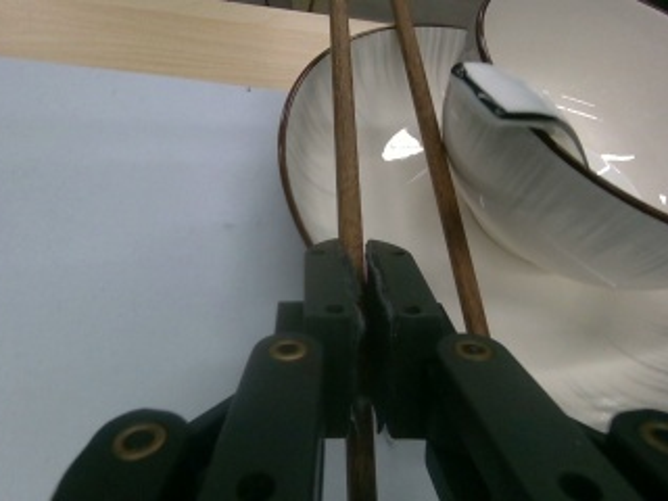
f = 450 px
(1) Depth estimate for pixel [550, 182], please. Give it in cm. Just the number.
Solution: 12
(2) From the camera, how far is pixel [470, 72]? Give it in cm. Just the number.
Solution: 10
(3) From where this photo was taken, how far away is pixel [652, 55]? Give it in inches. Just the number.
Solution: 7
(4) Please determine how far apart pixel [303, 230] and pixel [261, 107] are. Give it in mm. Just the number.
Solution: 104
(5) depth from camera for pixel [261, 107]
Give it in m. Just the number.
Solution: 0.20
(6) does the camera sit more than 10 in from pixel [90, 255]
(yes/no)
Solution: no
